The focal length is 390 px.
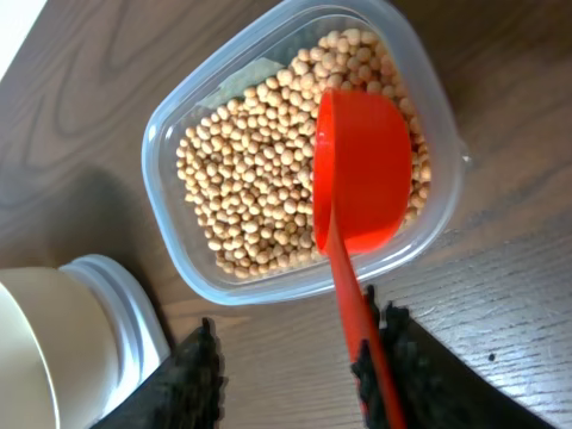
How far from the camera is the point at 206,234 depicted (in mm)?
227

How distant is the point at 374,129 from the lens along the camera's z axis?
13.9 cm

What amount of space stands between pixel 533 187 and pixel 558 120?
1.25 inches

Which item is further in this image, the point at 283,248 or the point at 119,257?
the point at 119,257

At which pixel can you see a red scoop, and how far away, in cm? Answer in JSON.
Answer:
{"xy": [362, 173], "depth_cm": 13.5}

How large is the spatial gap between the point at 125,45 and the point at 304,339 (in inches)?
10.92

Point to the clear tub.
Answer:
(166, 119)

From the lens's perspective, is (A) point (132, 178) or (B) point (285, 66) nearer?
(B) point (285, 66)

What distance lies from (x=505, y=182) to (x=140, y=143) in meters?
0.279

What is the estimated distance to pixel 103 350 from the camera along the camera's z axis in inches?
12.16

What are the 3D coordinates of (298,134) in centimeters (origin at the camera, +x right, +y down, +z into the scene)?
(0.7, -4.1, 19.9)

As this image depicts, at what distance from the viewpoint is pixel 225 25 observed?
0.868ft

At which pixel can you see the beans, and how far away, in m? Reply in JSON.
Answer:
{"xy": [257, 179], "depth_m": 0.211}

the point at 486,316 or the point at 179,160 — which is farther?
the point at 179,160

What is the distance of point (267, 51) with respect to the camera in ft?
0.579

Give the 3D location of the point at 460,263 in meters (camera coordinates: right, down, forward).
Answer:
(0.094, 0.026, 0.206)

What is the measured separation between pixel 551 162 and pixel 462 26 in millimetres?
78

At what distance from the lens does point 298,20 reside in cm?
16.2

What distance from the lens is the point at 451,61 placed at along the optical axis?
0.193m

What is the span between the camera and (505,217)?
7.50 inches
